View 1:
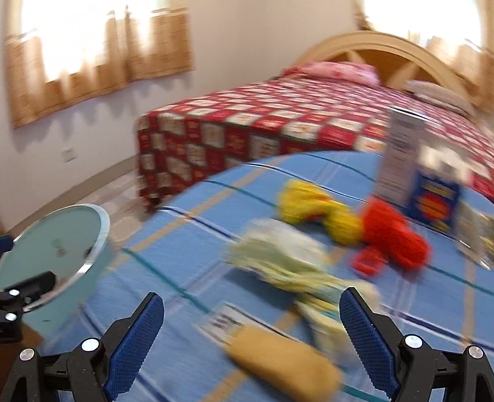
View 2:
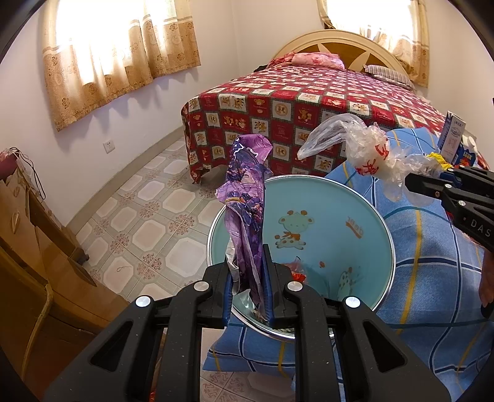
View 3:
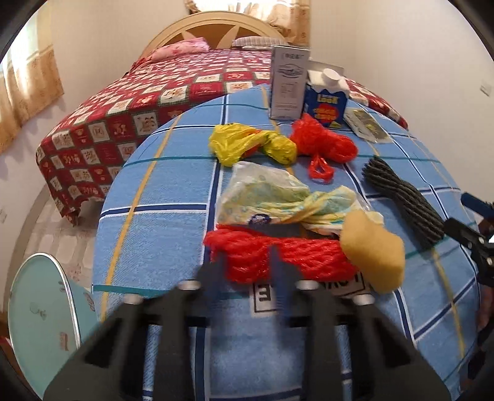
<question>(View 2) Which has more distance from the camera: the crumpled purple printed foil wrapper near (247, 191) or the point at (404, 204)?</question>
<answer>The point at (404, 204)</answer>
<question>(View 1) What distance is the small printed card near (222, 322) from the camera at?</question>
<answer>17.3 cm</answer>
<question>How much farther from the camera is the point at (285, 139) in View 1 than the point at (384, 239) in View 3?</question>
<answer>54.5 cm</answer>
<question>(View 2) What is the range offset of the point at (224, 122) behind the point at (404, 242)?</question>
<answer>66.9 cm</answer>
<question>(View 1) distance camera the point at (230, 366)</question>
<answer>14.2 cm</answer>
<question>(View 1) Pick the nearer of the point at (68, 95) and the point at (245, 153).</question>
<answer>The point at (245, 153)</answer>
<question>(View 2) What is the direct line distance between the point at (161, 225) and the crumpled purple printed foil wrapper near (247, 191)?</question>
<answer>103.9 cm</answer>
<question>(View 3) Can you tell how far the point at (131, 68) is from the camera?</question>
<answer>134.2 cm</answer>
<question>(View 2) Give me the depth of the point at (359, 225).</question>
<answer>23.9 cm</answer>
